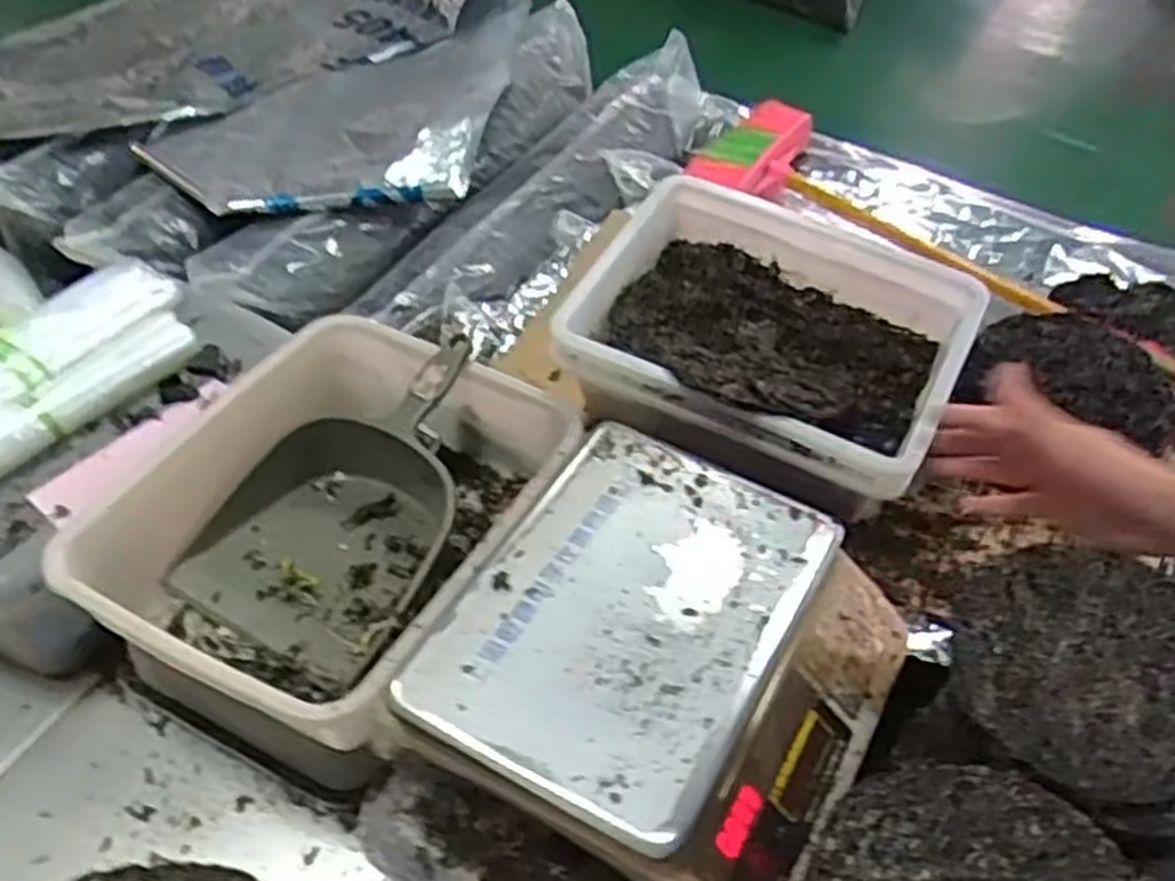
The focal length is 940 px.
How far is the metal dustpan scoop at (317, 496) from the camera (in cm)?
87.9
